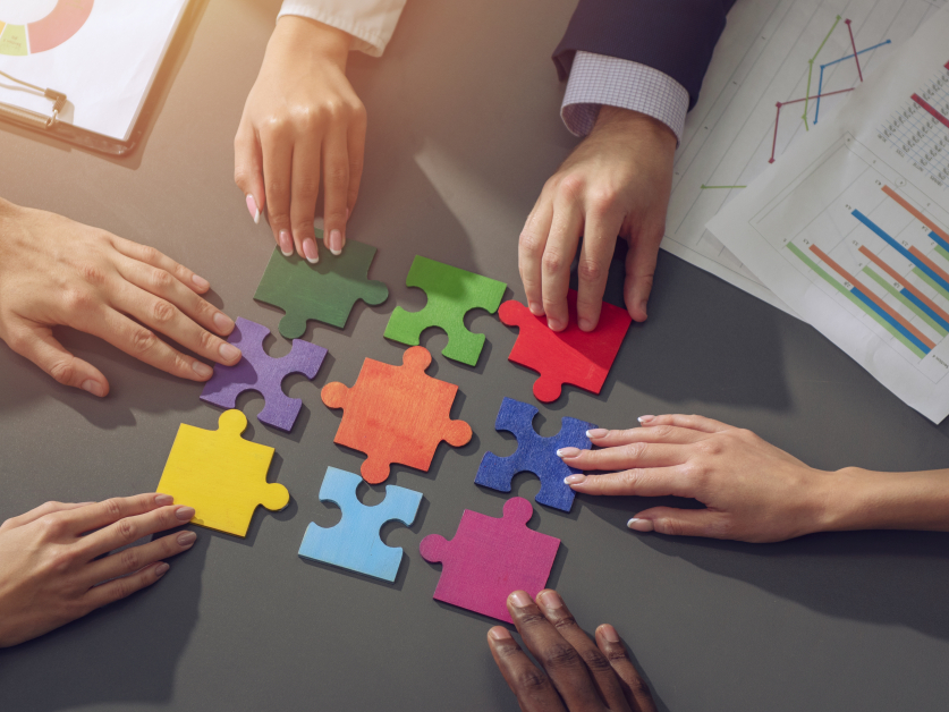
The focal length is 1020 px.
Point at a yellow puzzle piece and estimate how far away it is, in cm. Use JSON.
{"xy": [221, 475], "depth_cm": 68.5}
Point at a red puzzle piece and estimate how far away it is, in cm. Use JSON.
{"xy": [396, 414], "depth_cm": 69.5}
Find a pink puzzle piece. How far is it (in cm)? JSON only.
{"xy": [492, 559], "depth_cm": 67.2}
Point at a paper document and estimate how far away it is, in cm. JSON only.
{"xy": [790, 69], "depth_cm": 74.8}
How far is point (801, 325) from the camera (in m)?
0.712
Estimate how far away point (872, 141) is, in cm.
73.4
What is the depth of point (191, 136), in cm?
75.2
